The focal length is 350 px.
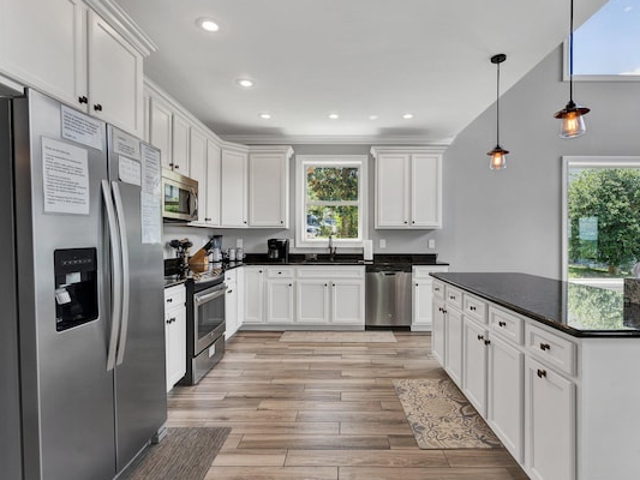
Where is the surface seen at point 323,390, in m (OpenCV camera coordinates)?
(0.04, 1.21, 2.84)

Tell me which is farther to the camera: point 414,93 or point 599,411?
point 414,93

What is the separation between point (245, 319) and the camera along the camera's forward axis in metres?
4.67

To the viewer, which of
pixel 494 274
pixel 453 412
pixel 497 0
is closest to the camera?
pixel 497 0

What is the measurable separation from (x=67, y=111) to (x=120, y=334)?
3.31 feet

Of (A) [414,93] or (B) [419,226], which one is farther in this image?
(B) [419,226]

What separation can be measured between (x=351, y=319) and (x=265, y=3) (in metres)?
3.52

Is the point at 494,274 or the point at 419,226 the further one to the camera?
the point at 419,226

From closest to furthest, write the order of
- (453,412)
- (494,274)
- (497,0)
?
(497,0) → (453,412) → (494,274)

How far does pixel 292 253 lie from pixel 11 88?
3941 millimetres

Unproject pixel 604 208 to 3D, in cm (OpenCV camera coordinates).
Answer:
(424, -47, 498)

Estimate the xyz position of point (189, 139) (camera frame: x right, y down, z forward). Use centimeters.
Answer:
(-134, -104, 376)

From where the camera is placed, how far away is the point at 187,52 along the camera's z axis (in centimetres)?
274

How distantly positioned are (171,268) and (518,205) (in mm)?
4677

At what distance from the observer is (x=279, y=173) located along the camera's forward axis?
16.2 feet

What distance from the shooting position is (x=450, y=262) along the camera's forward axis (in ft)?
16.7

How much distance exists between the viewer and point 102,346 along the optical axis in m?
1.66

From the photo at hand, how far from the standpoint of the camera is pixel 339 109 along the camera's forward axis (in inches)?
155

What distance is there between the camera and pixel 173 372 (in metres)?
2.75

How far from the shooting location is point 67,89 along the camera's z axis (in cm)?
172

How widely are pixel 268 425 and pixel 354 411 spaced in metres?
0.60

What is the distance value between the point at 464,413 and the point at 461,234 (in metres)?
3.15

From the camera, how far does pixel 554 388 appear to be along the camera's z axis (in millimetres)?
1380
